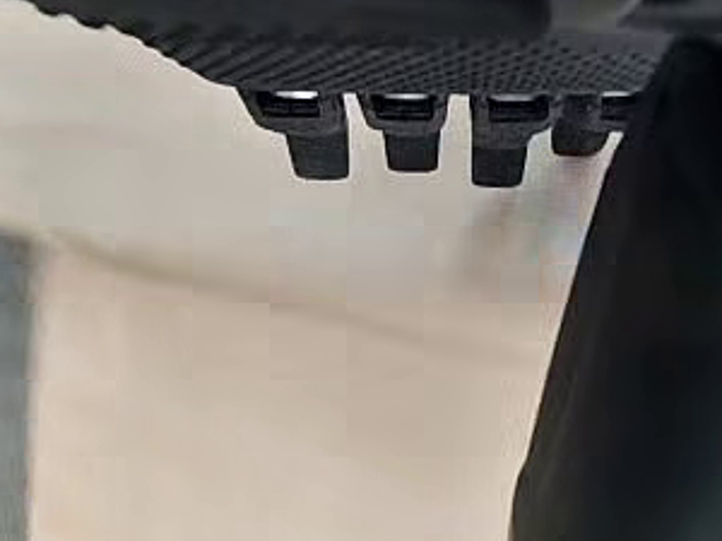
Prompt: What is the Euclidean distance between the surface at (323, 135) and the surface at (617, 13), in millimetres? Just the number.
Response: 112

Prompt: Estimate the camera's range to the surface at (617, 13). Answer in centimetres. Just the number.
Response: 5.2

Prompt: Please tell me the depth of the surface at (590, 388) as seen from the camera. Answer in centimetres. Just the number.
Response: 6.1

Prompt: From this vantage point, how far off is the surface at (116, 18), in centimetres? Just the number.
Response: 6.6

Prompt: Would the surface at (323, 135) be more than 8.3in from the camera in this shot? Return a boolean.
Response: false

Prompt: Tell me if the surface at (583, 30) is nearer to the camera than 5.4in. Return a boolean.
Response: true

